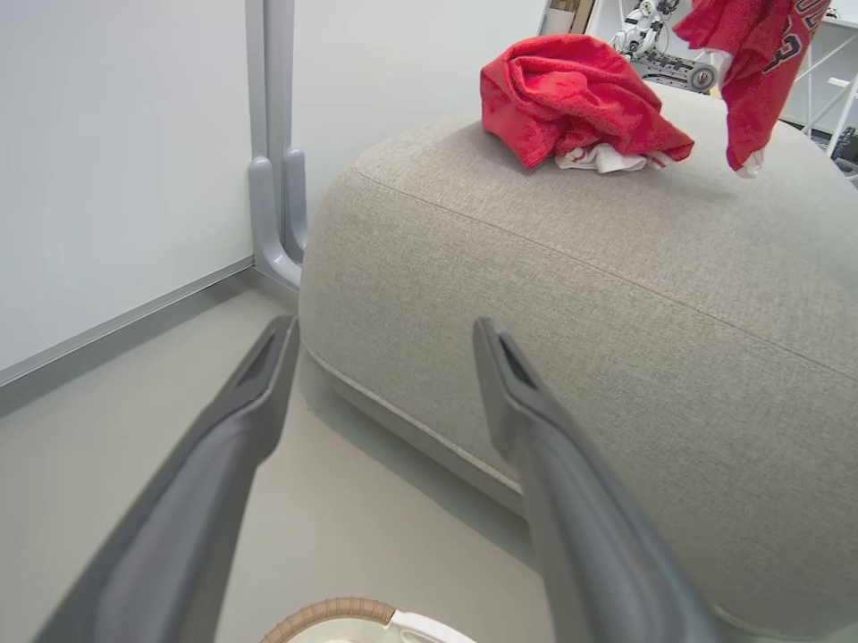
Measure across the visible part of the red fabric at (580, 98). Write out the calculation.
Real size ≈ 14.0 cm
Endpoints: (482, 104), (656, 95)
Size in pixels = √((656 - 482)² + (104 - 95)²) = 174 px
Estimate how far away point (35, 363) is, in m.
0.465
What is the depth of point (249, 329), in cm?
64.4
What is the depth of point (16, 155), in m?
0.371
